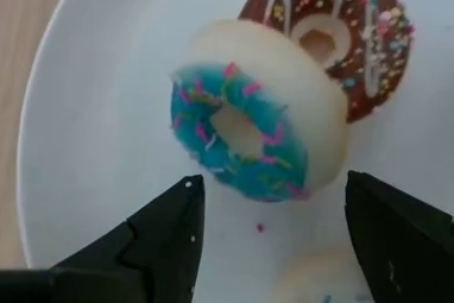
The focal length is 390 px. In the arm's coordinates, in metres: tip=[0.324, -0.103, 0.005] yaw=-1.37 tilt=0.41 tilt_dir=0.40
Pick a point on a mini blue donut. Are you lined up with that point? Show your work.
Mini blue donut: at (239, 130)
Going straight down, the gripper lands at: (271, 182)
Gap right in the image ~ -0.007 m
Gap up in the image ~ 0.014 m
Image right, in the arm's axes = (cos(yaw), sin(yaw)) = (cos(-1.37), sin(-1.37)) = (0.199, -0.980)
Image up, in the arm's axes = (-sin(yaw), cos(yaw)) = (0.980, 0.199)
Move = gap right * image right + gap up * image up = -0.007 * (0.199, -0.980) + 0.014 * (0.980, 0.199) = (0.012, 0.010) m
Target = tip + move = (0.324, -0.103) + (0.012, 0.010) = (0.336, -0.093) m
Distance to move = sqrt(0.012**2 + 0.010**2) = 0.016 m
Lined up (within 0.02 m)? 0.016 < 0.02, so yes
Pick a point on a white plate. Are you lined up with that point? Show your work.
White plate: at (126, 76)
Going straight down, the gripper lands at: (271, 182)
Gap right in the image ~ -0.044 m
Gap up in the image ~ 0.031 m
Image right, in the arm's axes = (cos(yaw), sin(yaw)) = (cos(-1.37), sin(-1.37)) = (0.199, -0.980)
Image up, in the arm's axes = (-sin(yaw), cos(yaw)) = (0.980, 0.199)
Move = gap right * image right + gap up * image up = -0.044 * (0.199, -0.980) + 0.031 * (0.980, 0.199) = (0.022, 0.049) m
Target = tip + move = (0.324, -0.103) + (0.022, 0.049) = (0.346, -0.054) m
Distance to move = sqrt(0.022**2 + 0.049**2) = 0.054 m
Lined up (within 0.02 m)? 0.054 >= 0.02, so no
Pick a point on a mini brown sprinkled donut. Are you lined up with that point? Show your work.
Mini brown sprinkled donut: at (346, 29)
Going straight down, the gripper lands at: (271, 182)
Gap right in the image ~ 0.019 m
Gap up in the image ~ 0.040 m
Image right, in the arm's axes = (cos(yaw), sin(yaw)) = (cos(-1.37), sin(-1.37)) = (0.199, -0.980)
Image up, in the arm's axes = (-sin(yaw), cos(yaw)) = (0.980, 0.199)
Move = gap right * image right + gap up * image up = 0.019 * (0.199, -0.980) + 0.040 * (0.980, 0.199) = (0.043, -0.011) m
Target = tip + move = (0.324, -0.103) + (0.043, -0.011) = (0.367, -0.114) m
Distance to move = sqrt(0.043**2 + (-0.011)**2) = 0.044 m
Lined up (within 0.02 m)? 0.044 >= 0.02, so no
